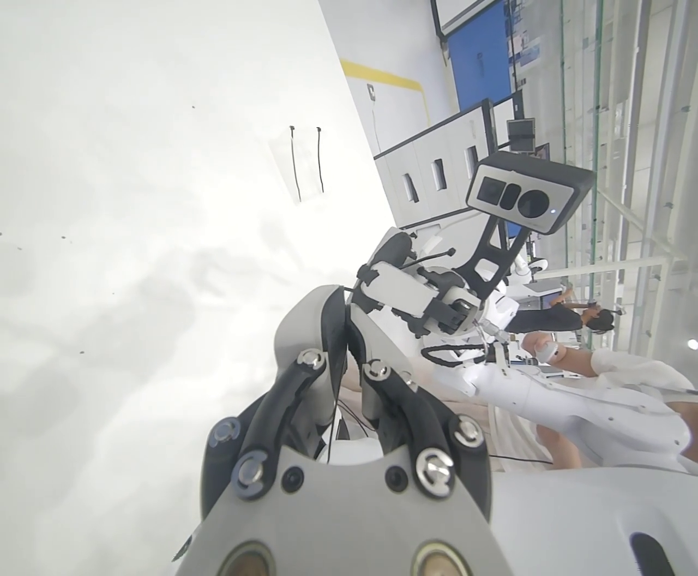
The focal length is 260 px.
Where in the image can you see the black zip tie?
(435, 256)

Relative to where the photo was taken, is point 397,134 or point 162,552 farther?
point 397,134

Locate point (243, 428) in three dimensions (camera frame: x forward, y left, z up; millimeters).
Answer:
(77, 32, -39)

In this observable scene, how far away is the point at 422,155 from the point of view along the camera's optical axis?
103.7 centimetres

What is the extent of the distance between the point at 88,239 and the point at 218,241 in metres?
0.110

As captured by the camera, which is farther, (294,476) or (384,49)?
(384,49)

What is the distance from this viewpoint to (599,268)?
11.592ft

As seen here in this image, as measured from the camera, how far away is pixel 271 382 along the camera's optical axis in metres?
0.321

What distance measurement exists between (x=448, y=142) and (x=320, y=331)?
3.812ft

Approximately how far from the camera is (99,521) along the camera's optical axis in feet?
0.598

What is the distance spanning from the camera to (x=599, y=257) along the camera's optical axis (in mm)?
3804

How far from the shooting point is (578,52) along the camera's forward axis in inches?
117.58

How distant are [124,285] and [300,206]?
0.870 feet

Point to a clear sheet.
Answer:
(280, 158)

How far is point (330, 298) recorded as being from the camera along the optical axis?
12.1 centimetres

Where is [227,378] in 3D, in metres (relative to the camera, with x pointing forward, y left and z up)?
(0.277, 0.133, -0.083)

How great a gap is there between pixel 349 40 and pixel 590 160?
12.540ft

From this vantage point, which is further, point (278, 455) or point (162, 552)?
point (162, 552)

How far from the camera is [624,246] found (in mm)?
3596
